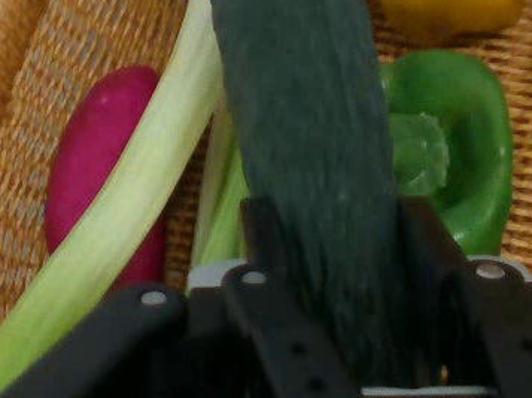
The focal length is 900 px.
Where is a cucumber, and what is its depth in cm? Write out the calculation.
Pixel: (288, 2)
Endpoints: (229, 100), (377, 73)
Apparent span = sqrt((377 - 229)**2 + (100 - 73)**2) = 150 px
Real span ~ 3.3 cm
Depth = focal length * real span / apparent span = 900 * 3.3 / 150 = 19.8 cm
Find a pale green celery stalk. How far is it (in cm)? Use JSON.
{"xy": [82, 267], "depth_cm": 26.9}
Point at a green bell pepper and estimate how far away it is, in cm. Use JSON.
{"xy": [447, 87], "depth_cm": 25.5}
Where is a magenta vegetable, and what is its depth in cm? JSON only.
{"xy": [99, 128], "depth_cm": 32.1}
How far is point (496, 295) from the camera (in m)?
0.14
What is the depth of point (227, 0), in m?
0.20
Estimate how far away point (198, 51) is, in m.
0.31
